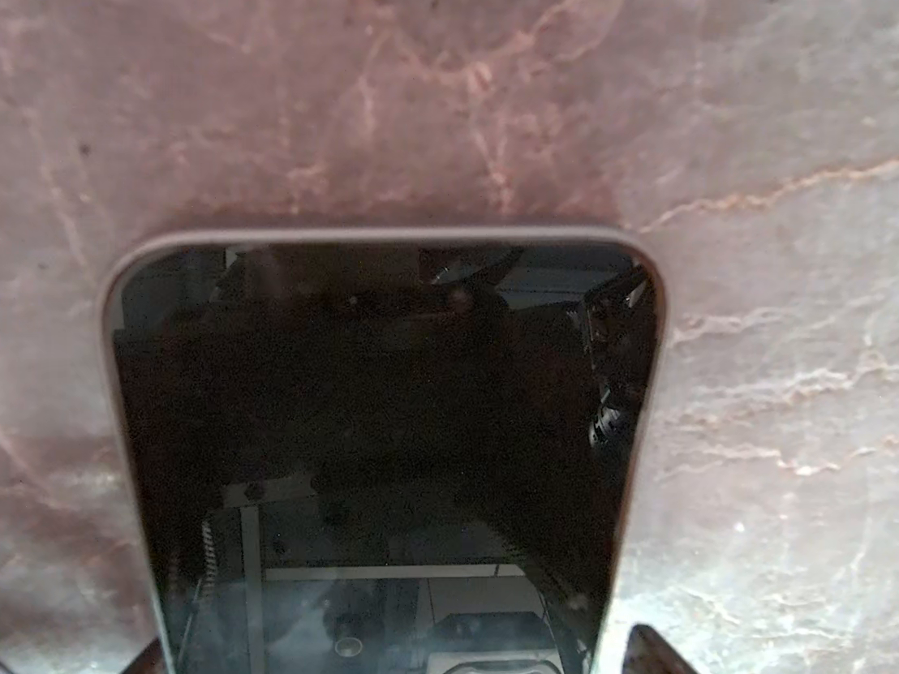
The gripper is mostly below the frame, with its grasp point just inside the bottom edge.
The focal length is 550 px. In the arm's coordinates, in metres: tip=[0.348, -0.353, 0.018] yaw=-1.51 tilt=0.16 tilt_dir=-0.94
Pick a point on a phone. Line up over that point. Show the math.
Phone: pixel (380, 397)
Going straight down, the gripper lands at: (404, 655)
Error right in the image ≈ -0.003 m
Error up in the image ≈ 0.049 m
Image right, in the arm's axes = (cos(yaw), sin(yaw)) = (cos(-1.51), sin(-1.51)) = (0.061, -0.998)
Image up, in the arm's axes = (-sin(yaw), cos(yaw)) = (0.998, 0.061)
Move = error right · image right + error up · image up = -0.003 · (0.061, -0.998) + 0.049 · (0.998, 0.061) = (0.049, 0.006) m
New position = tip + move = (0.348, -0.353) + (0.049, 0.006) = (0.397, -0.347) m
Length of the move = √(0.049² + 0.006²) = 0.049 m
Lined up to begin with (within 0.02 m)? 0.049 ≥ 0.02, so no
